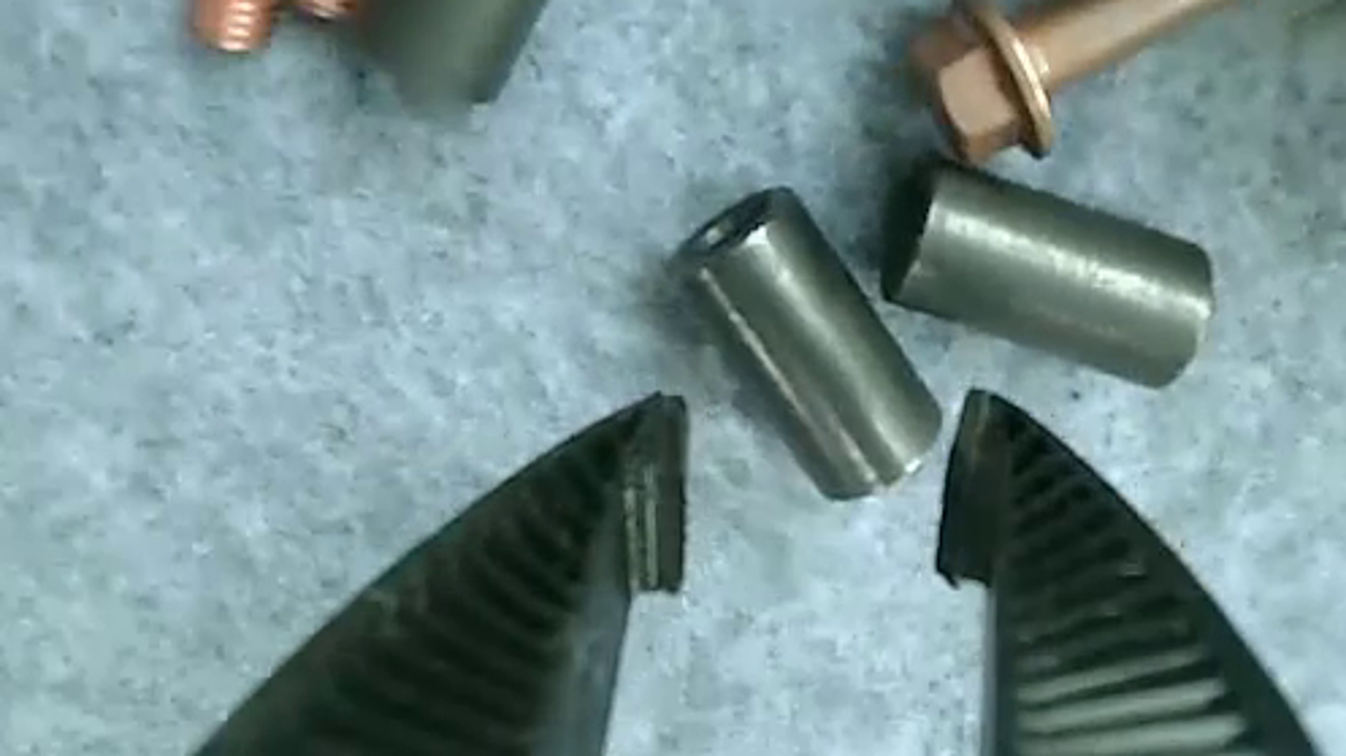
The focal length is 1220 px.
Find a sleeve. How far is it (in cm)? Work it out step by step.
Location: (811, 342)
Edge pixels: (715, 214), (897, 483)
Size in the image = sqrt((897 - 715)^2 + (483 - 214)^2) = 325 px
Physical size: about 3.8 cm
Depth = focal length * physical size / size in the image = 1220 * 3.8 / 325 = 14.3 cm
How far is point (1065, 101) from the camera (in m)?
0.144
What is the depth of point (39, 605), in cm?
16.1
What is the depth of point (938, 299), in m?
0.136
